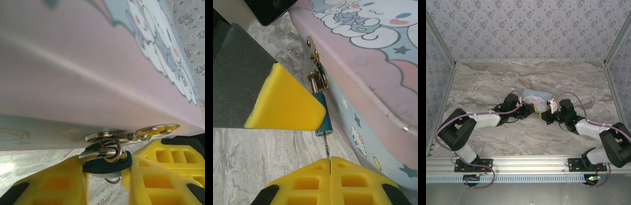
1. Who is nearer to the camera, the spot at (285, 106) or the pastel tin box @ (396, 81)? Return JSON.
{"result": "pastel tin box @ (396, 81)"}
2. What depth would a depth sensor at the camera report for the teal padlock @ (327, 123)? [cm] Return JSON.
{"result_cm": 10.0}
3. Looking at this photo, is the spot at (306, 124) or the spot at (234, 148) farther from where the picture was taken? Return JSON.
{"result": "spot at (234, 148)"}
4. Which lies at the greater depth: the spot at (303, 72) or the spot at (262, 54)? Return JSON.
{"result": "spot at (303, 72)"}
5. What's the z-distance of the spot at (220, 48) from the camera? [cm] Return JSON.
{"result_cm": 8.7}
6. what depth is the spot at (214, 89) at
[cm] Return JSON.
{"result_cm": 8.5}
